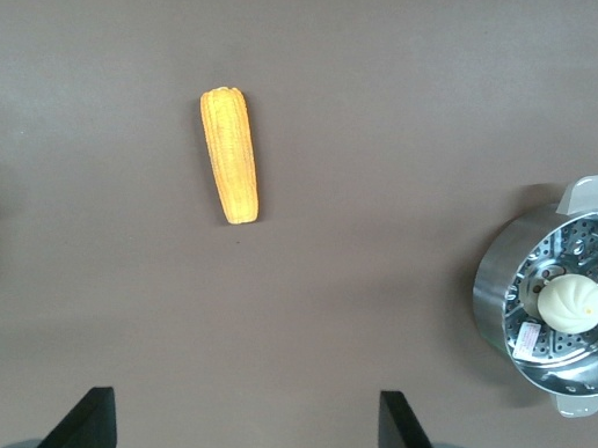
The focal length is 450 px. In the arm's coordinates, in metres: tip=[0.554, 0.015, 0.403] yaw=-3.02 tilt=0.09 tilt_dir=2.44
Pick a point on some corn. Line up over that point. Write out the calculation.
Corn: at (223, 103)
Going straight down, the gripper lands at: (250, 227)
Error right in the picture ≈ -0.025 m
Error up in the picture ≈ 0.146 m
Picture right, in the arm's axes = (cos(yaw), sin(yaw)) = (cos(-3.02), sin(-3.02)) = (-0.993, -0.121)
Picture up, in the arm's axes = (-sin(yaw), cos(yaw)) = (0.121, -0.993)
Move = error right · picture right + error up · picture up = -0.025 · (-0.993, -0.121) + 0.146 · (0.121, -0.993) = (0.042, -0.142) m
Target = tip + move = (0.554, 0.015) + (0.042, -0.142) = (0.596, -0.127) m
Length of the move = √(0.042² + (-0.142)²) = 0.148 m
Lined up before moving (within 0.02 m)? 0.148 ≥ 0.02, so no
